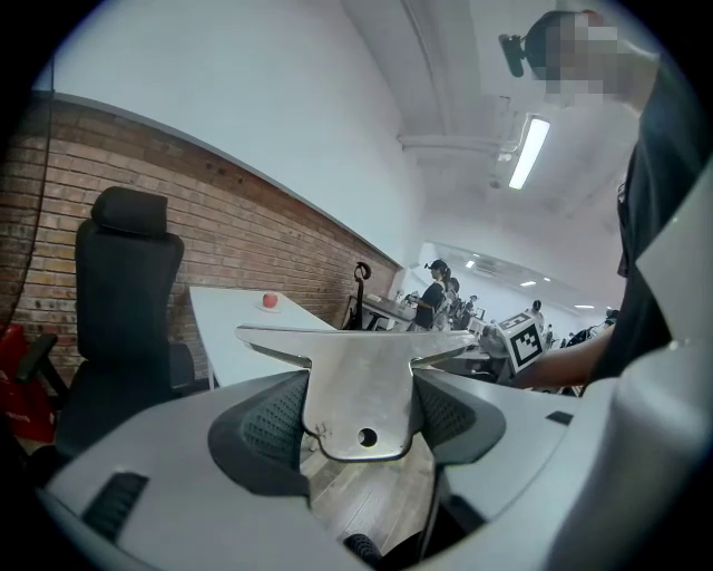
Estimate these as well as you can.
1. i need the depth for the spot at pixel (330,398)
7.7 cm
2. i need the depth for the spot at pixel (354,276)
169.5 cm
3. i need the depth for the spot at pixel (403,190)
223.8 cm
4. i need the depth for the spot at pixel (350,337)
9.8 cm
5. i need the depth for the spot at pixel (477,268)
375.4 cm
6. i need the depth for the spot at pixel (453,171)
219.9 cm
